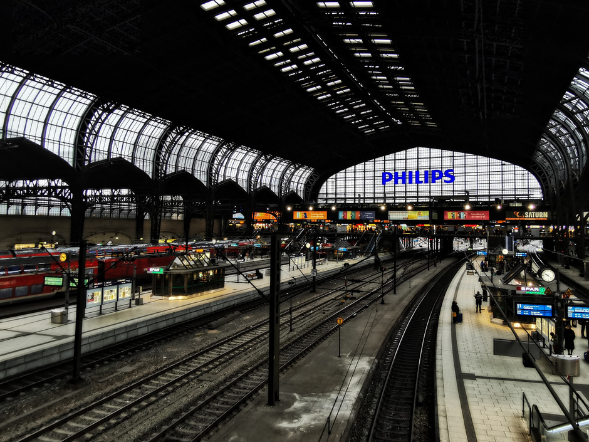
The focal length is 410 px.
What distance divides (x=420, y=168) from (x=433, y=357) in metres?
62.1

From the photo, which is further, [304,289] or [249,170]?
[249,170]

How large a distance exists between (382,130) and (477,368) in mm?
56346

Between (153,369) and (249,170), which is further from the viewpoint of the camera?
(249,170)

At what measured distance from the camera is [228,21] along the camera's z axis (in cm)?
3218

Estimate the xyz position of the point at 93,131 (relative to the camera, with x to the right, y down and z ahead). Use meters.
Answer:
(-21.12, -9.66, 46.02)

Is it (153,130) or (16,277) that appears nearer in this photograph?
(16,277)

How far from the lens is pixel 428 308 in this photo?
29.4 m

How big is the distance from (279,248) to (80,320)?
718 cm

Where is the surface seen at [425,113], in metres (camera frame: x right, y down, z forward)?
(18.24, -14.95, 54.46)

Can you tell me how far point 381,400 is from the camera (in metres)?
13.1

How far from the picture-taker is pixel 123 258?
2182cm

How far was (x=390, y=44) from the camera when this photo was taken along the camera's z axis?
32058mm

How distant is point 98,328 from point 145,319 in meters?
2.38

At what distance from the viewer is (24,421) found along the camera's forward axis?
1236 centimetres

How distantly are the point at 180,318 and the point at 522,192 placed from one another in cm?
6712

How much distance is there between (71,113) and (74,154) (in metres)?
4.20

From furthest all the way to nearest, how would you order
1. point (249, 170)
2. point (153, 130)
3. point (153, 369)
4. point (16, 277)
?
1. point (249, 170)
2. point (153, 130)
3. point (16, 277)
4. point (153, 369)

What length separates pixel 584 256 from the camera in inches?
1516

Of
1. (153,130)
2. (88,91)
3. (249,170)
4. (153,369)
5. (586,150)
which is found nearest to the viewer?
(153,369)

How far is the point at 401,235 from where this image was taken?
4745 cm

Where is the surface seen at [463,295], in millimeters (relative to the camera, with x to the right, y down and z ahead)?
(14294, 6201, 33452)

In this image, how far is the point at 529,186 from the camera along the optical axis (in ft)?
230
